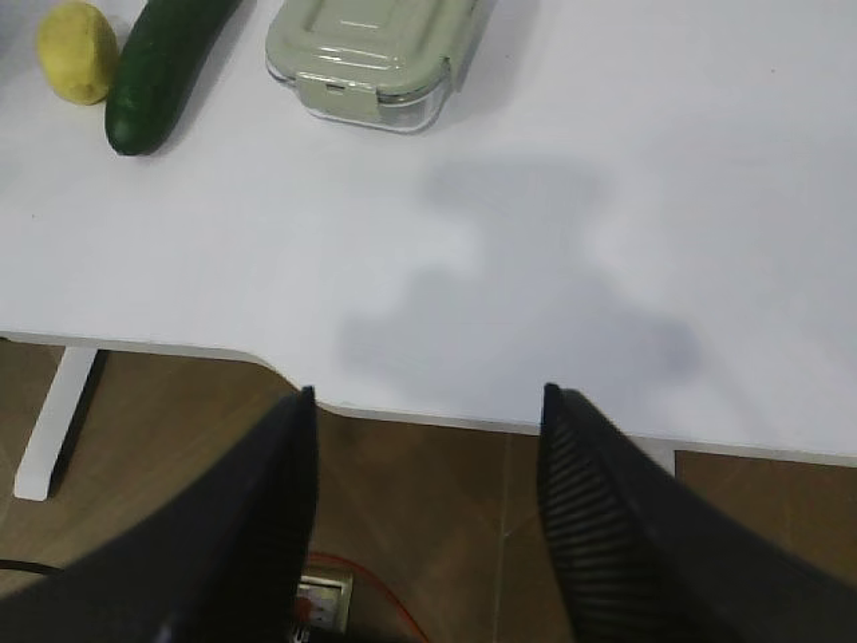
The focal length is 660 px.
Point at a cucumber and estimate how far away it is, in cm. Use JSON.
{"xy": [174, 34], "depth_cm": 40.2}
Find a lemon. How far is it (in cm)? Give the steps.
Position in the image: (75, 40)
Endpoints: (41, 65), (115, 41)
Apparent size = sqrt((115 - 41)^2 + (65 - 41)^2) = 78 px
Real size: about 4.6 cm
Depth = focal length * real size / apparent size = 660 * 4.6 / 78 = 38.9 cm
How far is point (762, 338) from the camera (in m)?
0.310
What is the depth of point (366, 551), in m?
1.033
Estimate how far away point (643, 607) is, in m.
0.071
